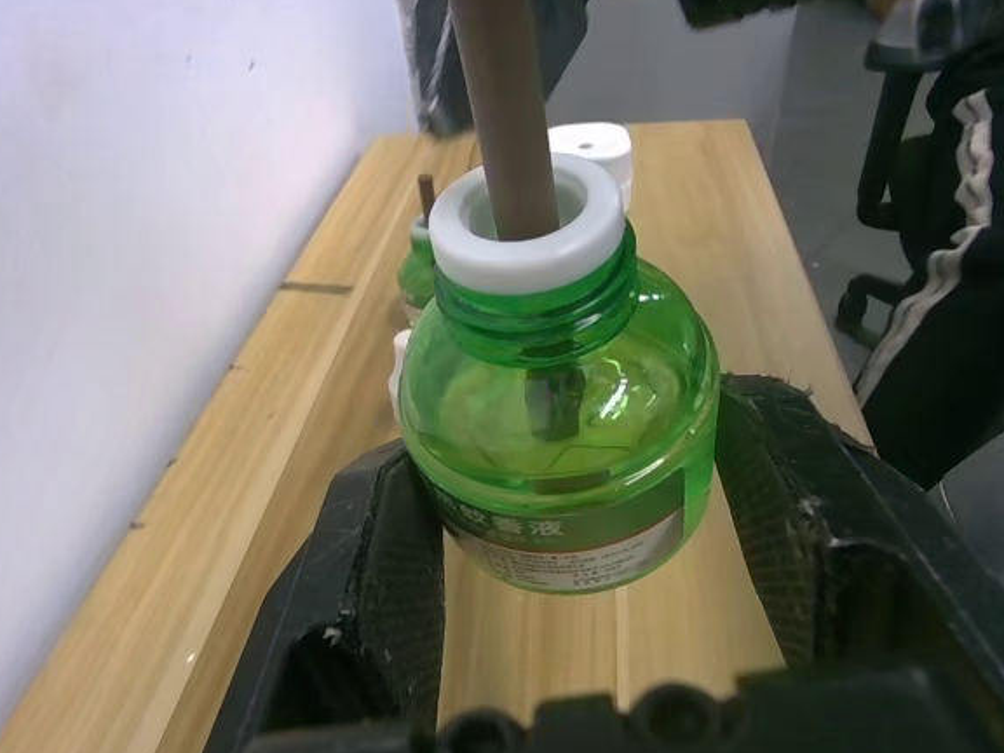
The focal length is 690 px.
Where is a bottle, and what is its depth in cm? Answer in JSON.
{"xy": [558, 398], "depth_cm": 8.0}
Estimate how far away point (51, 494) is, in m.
0.237
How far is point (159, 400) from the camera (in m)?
0.292
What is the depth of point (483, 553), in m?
0.091
